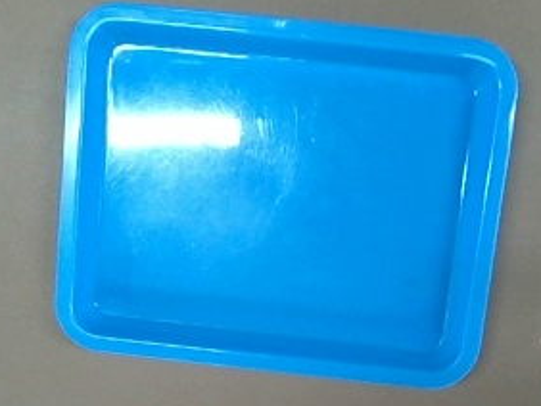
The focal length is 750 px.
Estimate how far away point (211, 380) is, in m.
0.614
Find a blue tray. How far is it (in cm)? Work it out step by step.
Location: (286, 198)
Edge pixels: (61, 172), (502, 218)
Apparent size = sqrt((502 - 61)**2 + (218 - 172)**2) = 443 px
Real size ~ 33.7 cm
Distance = focal length * real size / apparent size = 750 * 33.7 / 443 = 57.1 cm
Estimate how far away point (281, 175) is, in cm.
58.5
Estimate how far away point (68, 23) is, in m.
0.571
